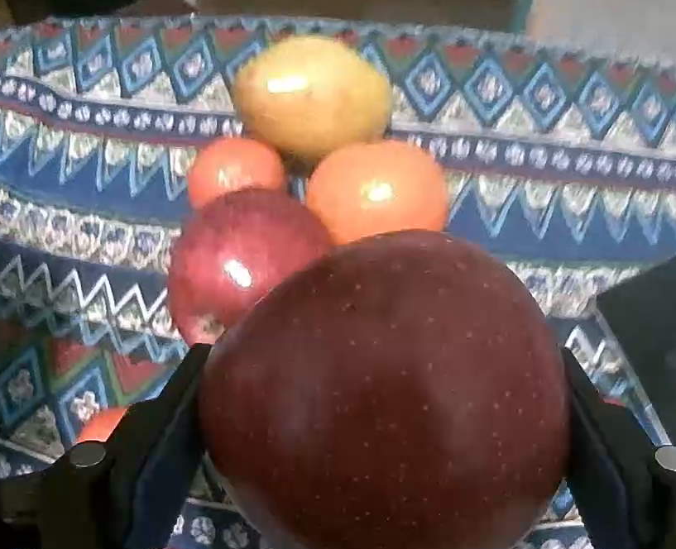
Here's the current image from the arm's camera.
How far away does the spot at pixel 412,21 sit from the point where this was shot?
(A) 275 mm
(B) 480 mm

B

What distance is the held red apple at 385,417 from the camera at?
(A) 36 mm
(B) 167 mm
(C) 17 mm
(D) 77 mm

D

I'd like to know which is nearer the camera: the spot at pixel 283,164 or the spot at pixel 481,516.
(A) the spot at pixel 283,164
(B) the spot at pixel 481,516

B

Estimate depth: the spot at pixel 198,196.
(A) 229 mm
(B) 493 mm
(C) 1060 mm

A

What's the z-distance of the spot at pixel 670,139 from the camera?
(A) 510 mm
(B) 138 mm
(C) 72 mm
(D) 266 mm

D

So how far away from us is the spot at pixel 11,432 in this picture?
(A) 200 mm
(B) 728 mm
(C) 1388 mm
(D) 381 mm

A

